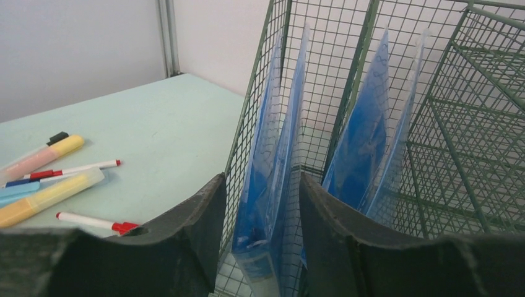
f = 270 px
<question>Laying a cloth over one half of the frame, left or right, which half leaves the highlighter @ (30, 205) uncovered?
Options: left | right</question>
<answer>right</answer>
<question>If the image were rotated by four quarter turns, would the highlighter @ (30, 205) sit on the left or right?
Options: right | left</question>
<answer>left</answer>
<question>Which half of the photo should I crop off to remove the red-capped marker @ (68, 216), left or right?
Options: left | right</question>
<answer>left</answer>
